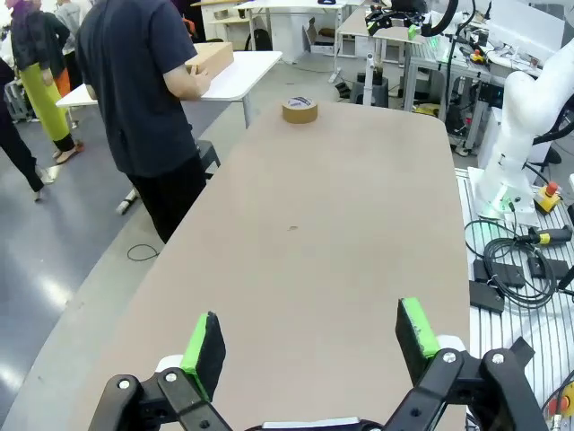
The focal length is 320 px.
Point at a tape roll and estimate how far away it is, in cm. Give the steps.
Pixel: (300, 109)
Endpoints: (282, 110), (317, 110)
Size in pixels = 317 − 282 = 35 px
Physical size ≈ 10.7 cm
Depth = focal length × physical size ÷ size in pixels = 320 × 10.7 ÷ 35 = 97.8 cm
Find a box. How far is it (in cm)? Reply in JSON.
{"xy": [213, 57], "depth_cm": 126.9}
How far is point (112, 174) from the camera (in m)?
2.383
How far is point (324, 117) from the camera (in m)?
0.969
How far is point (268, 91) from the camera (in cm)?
334.8
